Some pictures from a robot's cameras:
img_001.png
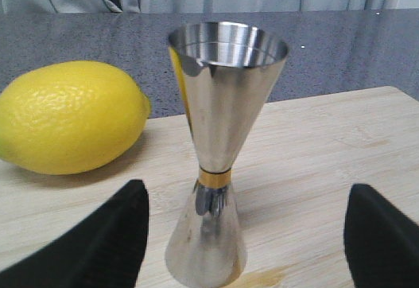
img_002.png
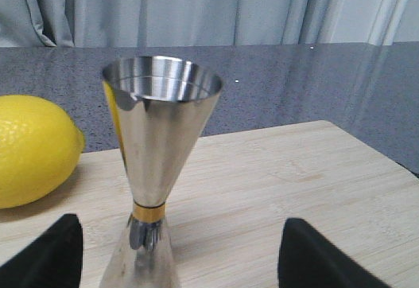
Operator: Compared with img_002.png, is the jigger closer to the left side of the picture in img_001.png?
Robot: No
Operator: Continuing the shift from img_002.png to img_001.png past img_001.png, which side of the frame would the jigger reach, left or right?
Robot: Right
